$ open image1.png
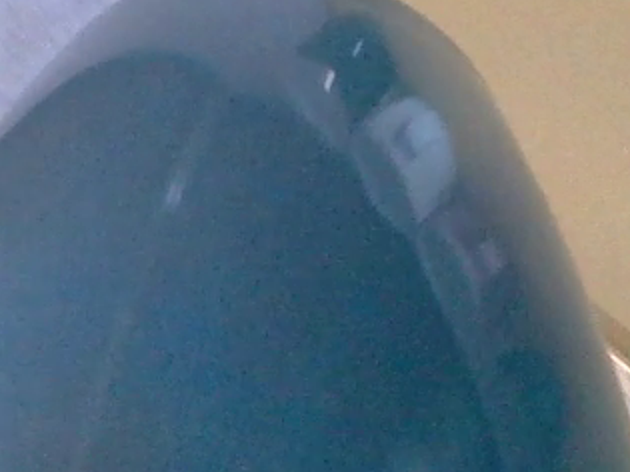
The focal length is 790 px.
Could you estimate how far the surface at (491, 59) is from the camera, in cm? 30.8 centimetres
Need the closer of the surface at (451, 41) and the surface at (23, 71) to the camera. The surface at (451, 41)
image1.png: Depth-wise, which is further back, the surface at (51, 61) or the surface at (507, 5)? The surface at (51, 61)
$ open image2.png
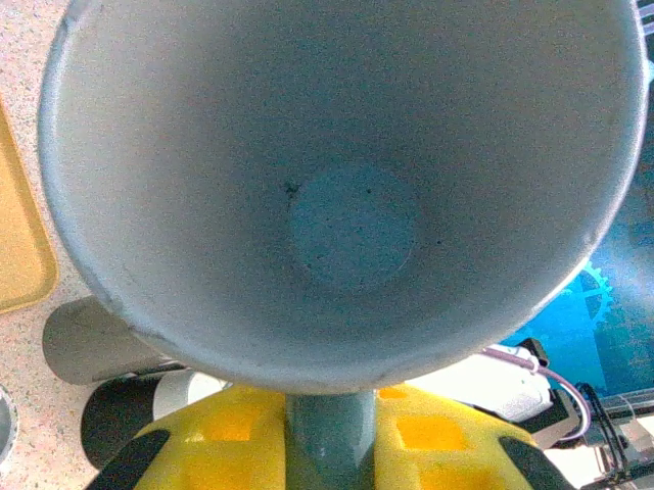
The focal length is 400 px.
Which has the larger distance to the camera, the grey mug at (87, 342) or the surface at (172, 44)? The grey mug at (87, 342)
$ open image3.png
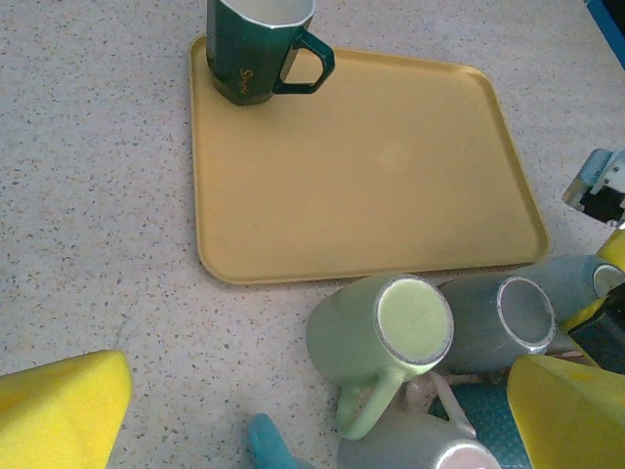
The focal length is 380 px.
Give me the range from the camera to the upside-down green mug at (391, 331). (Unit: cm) 23.1 centimetres
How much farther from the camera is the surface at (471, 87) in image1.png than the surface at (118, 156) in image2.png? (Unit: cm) 24.1 centimetres
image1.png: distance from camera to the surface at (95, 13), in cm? 39.7 centimetres
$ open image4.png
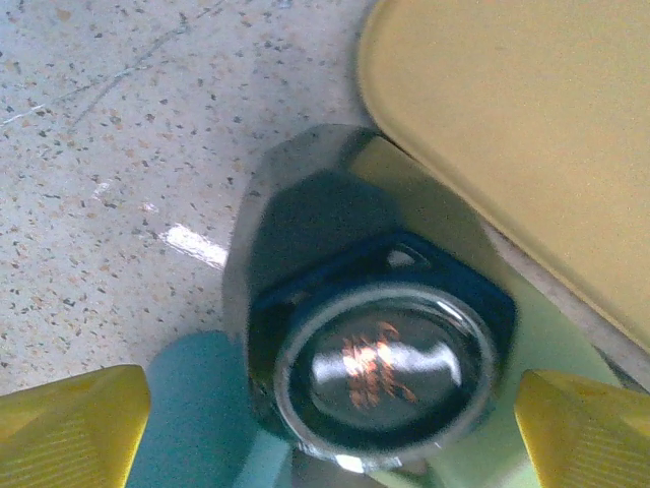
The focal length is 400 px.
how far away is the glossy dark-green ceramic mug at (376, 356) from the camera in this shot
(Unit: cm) 7.9 centimetres
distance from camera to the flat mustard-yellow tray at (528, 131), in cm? 17.4 centimetres
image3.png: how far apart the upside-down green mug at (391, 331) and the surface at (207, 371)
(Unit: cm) 14.6 centimetres
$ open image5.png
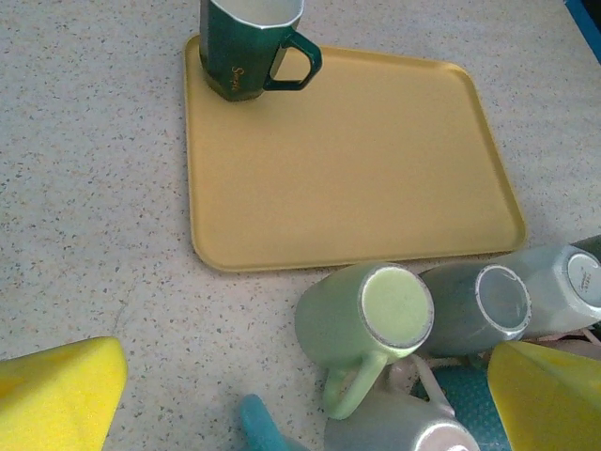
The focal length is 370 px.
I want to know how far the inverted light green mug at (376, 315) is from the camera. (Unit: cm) 23.6 centimetres
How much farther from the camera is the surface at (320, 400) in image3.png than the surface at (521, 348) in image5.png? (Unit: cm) 22.1 centimetres
